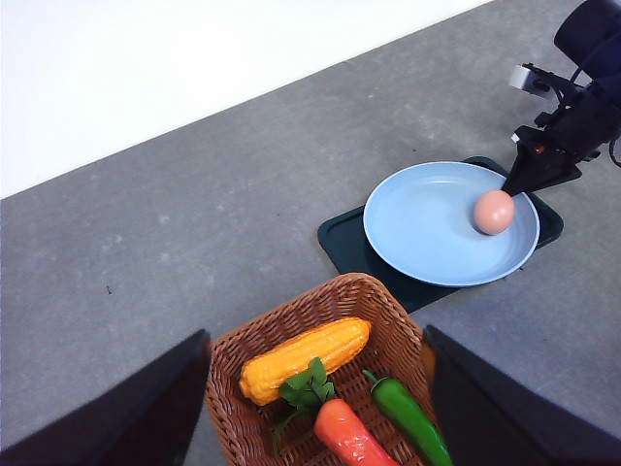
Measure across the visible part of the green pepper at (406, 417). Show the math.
Physical span: about 2.7 cm
Opposite edges: (396, 427), (419, 407)
Span in the image = sqrt((419 - 396)^2 + (427 - 407)^2) = 30 px
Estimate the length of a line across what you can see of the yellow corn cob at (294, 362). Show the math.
Physical span: about 13.8 cm
Opposite edges: (242, 388), (370, 326)
Span in the image = sqrt((370 - 242)^2 + (388 - 326)^2) = 142 px
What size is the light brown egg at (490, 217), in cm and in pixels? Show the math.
Physical span: about 5.8 cm
Opposite edges: (483, 232), (504, 191)
Span in the image = sqrt((504 - 483)^2 + (232 - 191)^2) = 46 px
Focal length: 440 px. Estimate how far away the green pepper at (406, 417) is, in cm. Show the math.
Depth = focal length * physical span / span in the image = 440 * 2.7 / 30 = 39.6 cm
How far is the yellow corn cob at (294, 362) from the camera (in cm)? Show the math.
Depth = focal length * physical span / span in the image = 440 * 13.8 / 142 = 42.8 cm
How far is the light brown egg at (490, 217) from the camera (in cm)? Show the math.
Depth = focal length * physical span / span in the image = 440 * 5.8 / 46 = 55.5 cm
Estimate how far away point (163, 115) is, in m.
0.764
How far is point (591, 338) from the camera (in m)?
0.457
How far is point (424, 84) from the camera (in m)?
0.792
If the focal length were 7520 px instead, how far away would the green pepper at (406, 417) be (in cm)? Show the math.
Depth = focal length * physical span / span in the image = 7520 * 2.7 / 30 = 676.8 cm
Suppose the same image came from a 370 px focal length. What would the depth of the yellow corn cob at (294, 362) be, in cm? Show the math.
Depth = focal length * physical span / span in the image = 370 * 13.8 / 142 = 36.0 cm
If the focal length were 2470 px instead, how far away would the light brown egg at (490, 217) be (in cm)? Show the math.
Depth = focal length * physical span / span in the image = 2470 * 5.8 / 46 = 311.4 cm
